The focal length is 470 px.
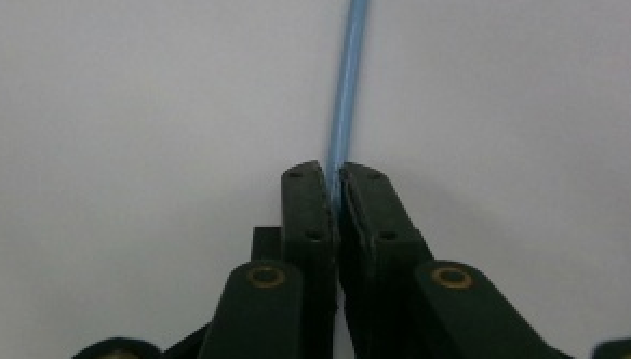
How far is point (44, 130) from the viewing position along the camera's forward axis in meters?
0.12

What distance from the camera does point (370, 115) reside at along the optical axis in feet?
0.38

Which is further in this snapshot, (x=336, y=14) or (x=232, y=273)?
(x=336, y=14)

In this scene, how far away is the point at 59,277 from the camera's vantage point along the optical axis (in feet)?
0.36

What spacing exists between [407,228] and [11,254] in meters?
0.10

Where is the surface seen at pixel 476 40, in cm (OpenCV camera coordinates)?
(4.1, -3.5, 12.0)

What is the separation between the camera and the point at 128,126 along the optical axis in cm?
11.9

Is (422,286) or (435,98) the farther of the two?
(435,98)

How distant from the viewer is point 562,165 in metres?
0.11

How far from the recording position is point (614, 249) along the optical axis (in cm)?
10.7

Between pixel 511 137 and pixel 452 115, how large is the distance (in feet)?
0.05

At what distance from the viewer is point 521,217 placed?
0.11 m

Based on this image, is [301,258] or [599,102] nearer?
[301,258]

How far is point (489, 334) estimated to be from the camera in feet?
0.19

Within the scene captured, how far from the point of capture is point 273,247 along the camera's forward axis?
83mm

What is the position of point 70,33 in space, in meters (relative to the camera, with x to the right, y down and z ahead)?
(-0.068, -0.041, 0.126)

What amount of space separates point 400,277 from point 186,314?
57 millimetres

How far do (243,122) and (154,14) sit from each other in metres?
0.04

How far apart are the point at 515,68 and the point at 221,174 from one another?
0.08 metres

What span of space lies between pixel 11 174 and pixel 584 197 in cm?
14.0

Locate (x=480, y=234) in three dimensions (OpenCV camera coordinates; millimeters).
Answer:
(37, 13, 109)
